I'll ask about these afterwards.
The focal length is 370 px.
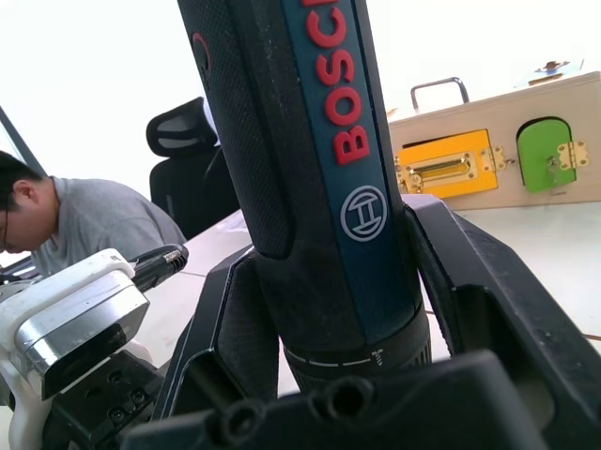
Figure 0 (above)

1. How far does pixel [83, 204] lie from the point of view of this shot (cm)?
Pixel [83, 204] sits 86.0 centimetres from the camera.
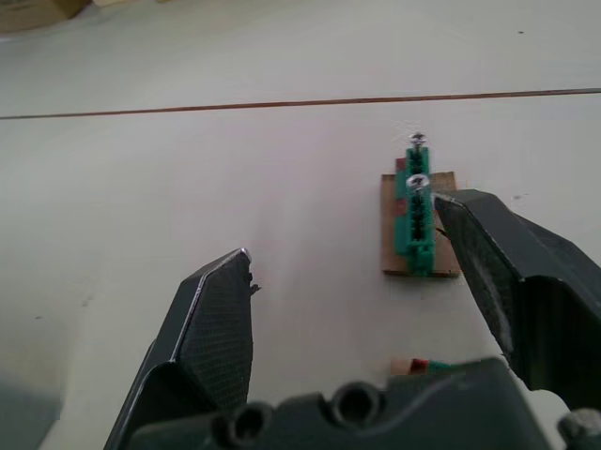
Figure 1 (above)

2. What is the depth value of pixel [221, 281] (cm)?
The depth of pixel [221, 281] is 8.7 centimetres.
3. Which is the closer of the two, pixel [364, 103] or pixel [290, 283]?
Between pixel [364, 103] and pixel [290, 283], the one that comes first in depth is pixel [290, 283].
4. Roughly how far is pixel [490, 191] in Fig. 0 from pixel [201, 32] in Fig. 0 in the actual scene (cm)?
distance from pixel [490, 191] in Fig. 0 to pixel [201, 32] in Fig. 0 is roughly 41.3 centimetres
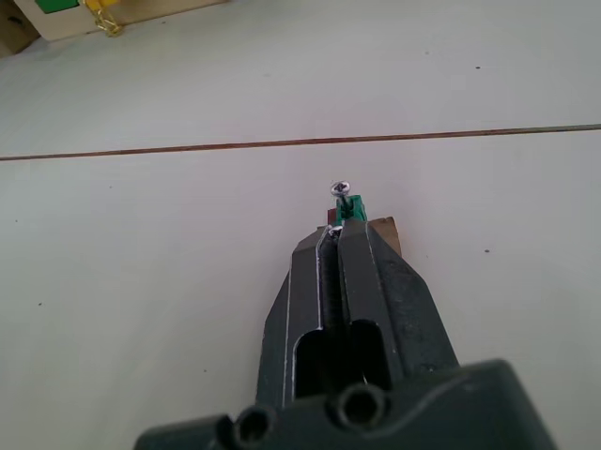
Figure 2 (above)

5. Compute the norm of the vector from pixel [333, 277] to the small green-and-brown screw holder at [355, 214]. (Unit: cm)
distance from pixel [333, 277] to the small green-and-brown screw holder at [355, 214] is roughly 2.8 centimetres
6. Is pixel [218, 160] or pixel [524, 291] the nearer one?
Depth-wise, of pixel [218, 160] and pixel [524, 291], the nearer is pixel [524, 291].
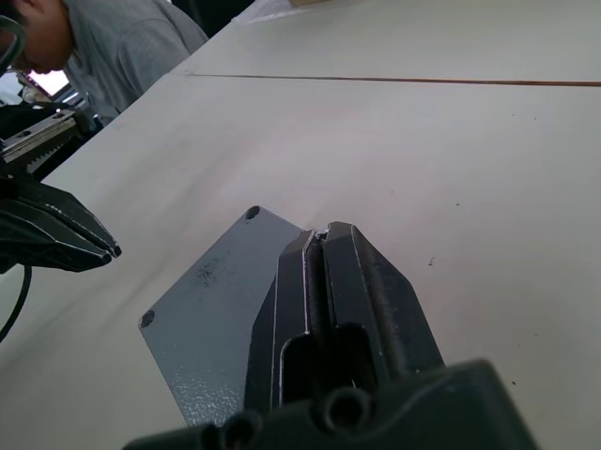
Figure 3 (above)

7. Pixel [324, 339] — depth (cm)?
Seen from the camera, pixel [324, 339] lies at a depth of 6.5 centimetres.
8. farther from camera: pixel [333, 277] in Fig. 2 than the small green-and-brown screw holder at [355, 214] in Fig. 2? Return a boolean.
False
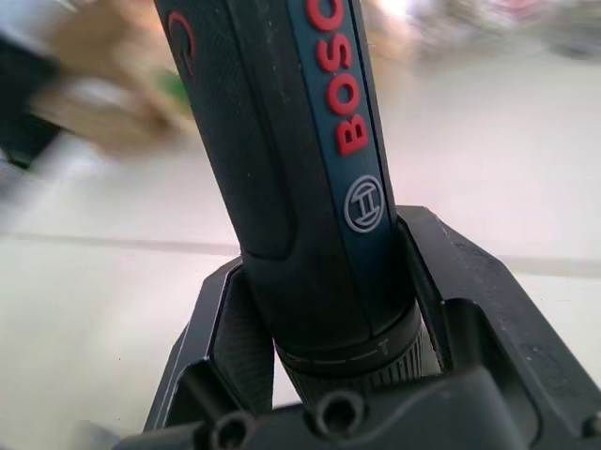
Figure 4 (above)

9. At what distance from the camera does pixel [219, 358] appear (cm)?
The range from the camera to pixel [219, 358] is 6.0 centimetres.
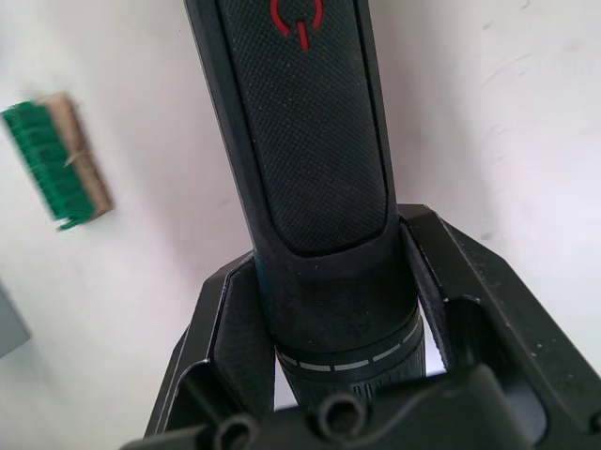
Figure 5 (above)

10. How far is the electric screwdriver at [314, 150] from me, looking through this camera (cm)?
The range from the camera to the electric screwdriver at [314, 150] is 6.8 centimetres.
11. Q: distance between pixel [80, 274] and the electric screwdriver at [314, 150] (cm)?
The distance from pixel [80, 274] to the electric screwdriver at [314, 150] is 13.8 centimetres.
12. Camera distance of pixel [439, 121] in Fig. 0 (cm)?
The camera is separated from pixel [439, 121] in Fig. 0 by 41.6 centimetres.
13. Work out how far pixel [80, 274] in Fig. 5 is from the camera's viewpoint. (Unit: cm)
By my estimate, pixel [80, 274] in Fig. 5 is 15.8 centimetres from the camera.
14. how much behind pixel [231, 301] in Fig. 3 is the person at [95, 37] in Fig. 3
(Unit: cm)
The person at [95, 37] in Fig. 3 is farther from the camera than pixel [231, 301] in Fig. 3 by 68.6 centimetres.
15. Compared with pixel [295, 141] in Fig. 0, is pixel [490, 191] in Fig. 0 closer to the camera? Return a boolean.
False
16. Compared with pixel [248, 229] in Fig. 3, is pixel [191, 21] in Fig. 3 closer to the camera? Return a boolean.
False
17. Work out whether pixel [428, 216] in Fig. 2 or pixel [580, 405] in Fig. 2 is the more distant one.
Of pixel [428, 216] in Fig. 2 and pixel [580, 405] in Fig. 2, the camera is farther from pixel [428, 216] in Fig. 2.
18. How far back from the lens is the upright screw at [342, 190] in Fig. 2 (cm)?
Looking through the camera, the upright screw at [342, 190] in Fig. 2 is about 10.5 centimetres away.
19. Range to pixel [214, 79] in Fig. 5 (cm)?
In camera coordinates, pixel [214, 79] in Fig. 5 has a depth of 6.4 centimetres.
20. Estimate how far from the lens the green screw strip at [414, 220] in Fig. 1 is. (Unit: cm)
Looking through the camera, the green screw strip at [414, 220] in Fig. 1 is about 11.5 centimetres away.
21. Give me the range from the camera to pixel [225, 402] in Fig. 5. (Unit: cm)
The scene depth at pixel [225, 402] in Fig. 5 is 6.4 centimetres.
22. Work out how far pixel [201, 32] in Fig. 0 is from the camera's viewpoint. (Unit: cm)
The camera's distance to pixel [201, 32] in Fig. 0 comes out to 6.4 centimetres.
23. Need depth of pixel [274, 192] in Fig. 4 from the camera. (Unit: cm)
By my estimate, pixel [274, 192] in Fig. 4 is 6.0 centimetres from the camera.
